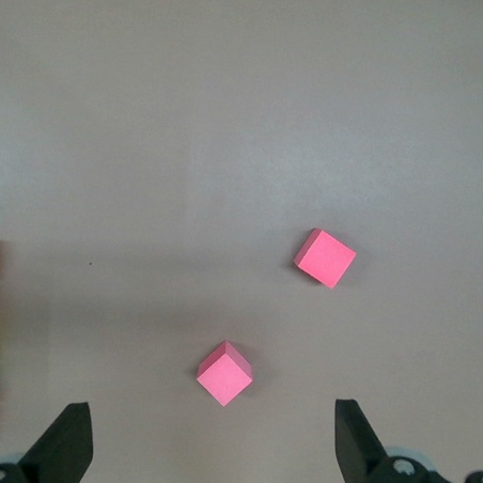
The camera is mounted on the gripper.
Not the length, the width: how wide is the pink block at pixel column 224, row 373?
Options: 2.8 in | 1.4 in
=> 2.8 in
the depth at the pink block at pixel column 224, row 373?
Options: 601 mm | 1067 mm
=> 601 mm
